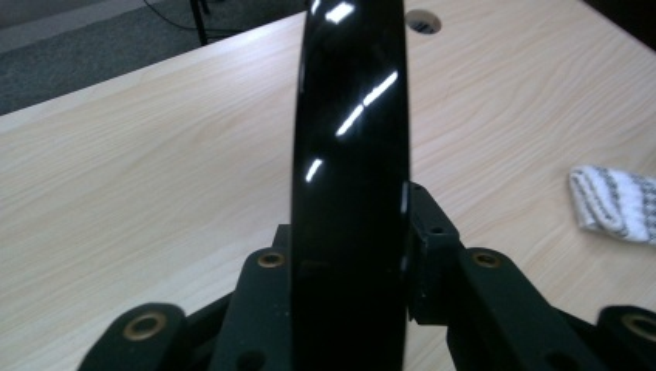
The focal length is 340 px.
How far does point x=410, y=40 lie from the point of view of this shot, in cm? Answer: 41.1 centimeters
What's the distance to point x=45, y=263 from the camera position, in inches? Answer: 10.1 inches
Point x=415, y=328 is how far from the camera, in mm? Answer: 263 millimeters
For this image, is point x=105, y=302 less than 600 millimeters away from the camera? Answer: yep
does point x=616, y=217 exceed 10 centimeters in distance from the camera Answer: yep
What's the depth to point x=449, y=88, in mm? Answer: 382 millimeters
